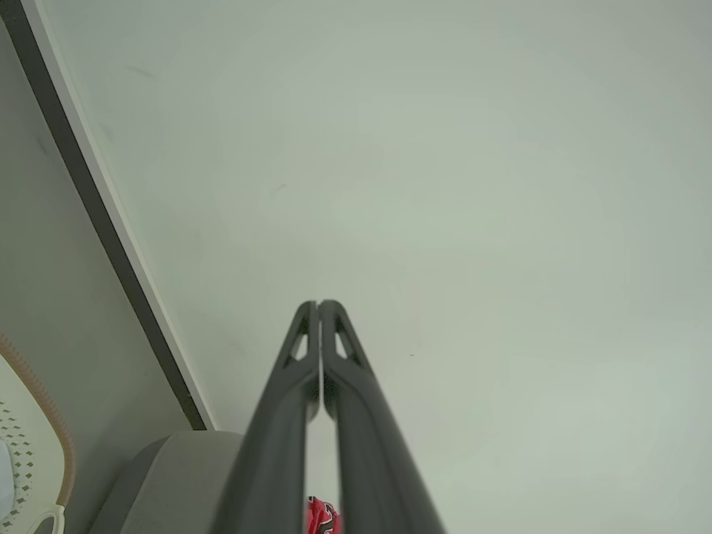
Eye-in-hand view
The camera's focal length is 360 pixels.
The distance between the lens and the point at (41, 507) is 34 cm.
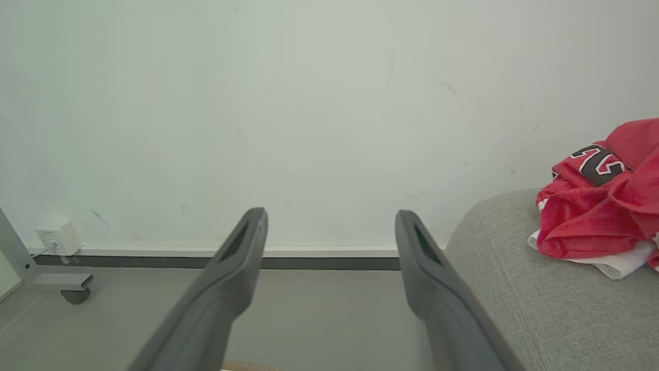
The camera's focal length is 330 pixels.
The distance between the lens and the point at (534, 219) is 36 cm.
